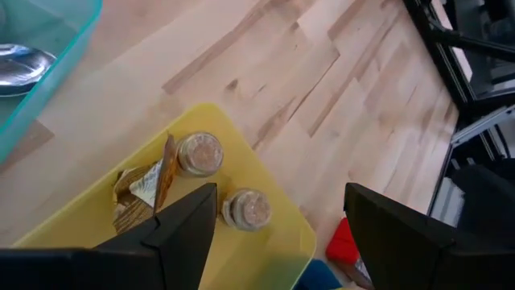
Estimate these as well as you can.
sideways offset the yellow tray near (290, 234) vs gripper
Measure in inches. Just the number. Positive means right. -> 0.9
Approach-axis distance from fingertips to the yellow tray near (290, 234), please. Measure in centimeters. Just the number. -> 13.6
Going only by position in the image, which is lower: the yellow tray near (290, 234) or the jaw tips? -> the yellow tray near (290, 234)
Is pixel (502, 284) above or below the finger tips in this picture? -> below
